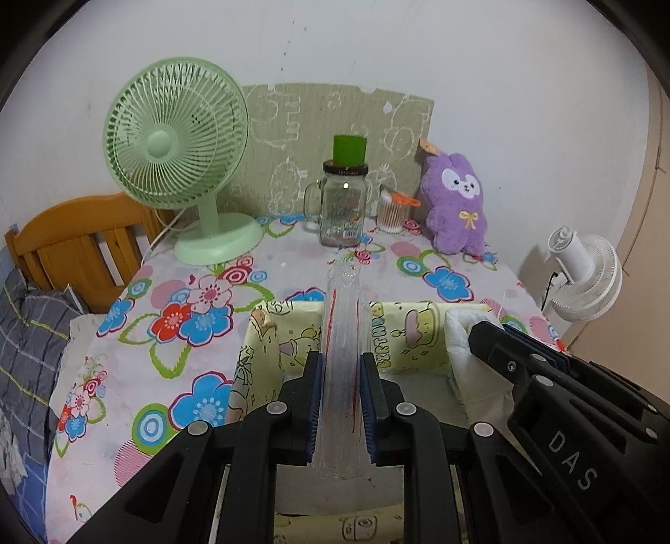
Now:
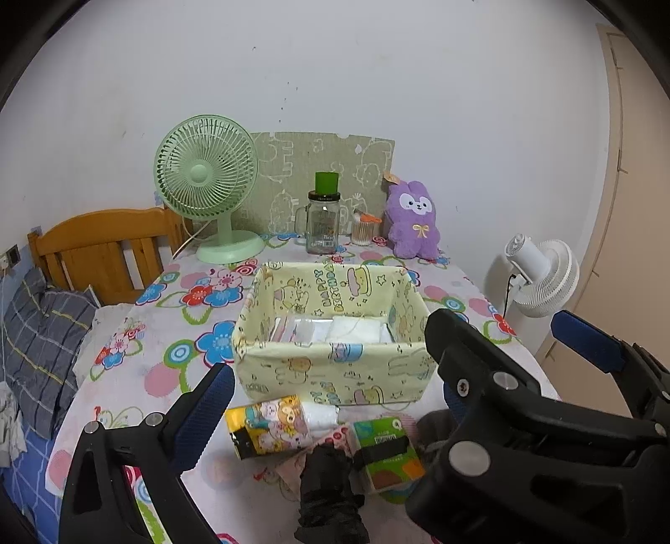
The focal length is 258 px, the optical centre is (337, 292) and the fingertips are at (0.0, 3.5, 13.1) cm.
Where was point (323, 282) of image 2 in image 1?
[365, 332]
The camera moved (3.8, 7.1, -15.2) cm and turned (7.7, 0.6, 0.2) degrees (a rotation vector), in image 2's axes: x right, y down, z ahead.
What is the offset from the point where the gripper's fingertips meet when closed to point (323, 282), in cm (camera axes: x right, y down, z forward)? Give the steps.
Match in image 1: (365, 332)
Lens distortion: small
Corrected for the turn = (365, 332) rotated by (-7.7, -0.6, -0.2) degrees = (363, 368)
Parallax in y = 368 - 282 = 86 px
Pixels from centre = 368 - 292 = 76 px
Depth = (focal length * move down - pixels from centre * move ahead) / parallax = (258 * 7.1 - 76 * (-15.2)) / 86 = (1831.8 - (-1155.2)) / 86 = 2987 / 86 = 34.7 cm
Right of the camera = (x - centre x) * depth / focal length = (323 - 337) * 34.7 / 258 = -1.9 cm
Down from the camera = (y - centre y) * depth / focal length = (282 - 292) * 34.7 / 258 = -1.3 cm
From the fingertips = (right, down, depth) - fingertips = (-1.9, -1.3, 34.7) - (0.0, 3.5, 13.1) = (-1.9, -4.8, 21.6) cm
Is that point where the fingertips would close? no
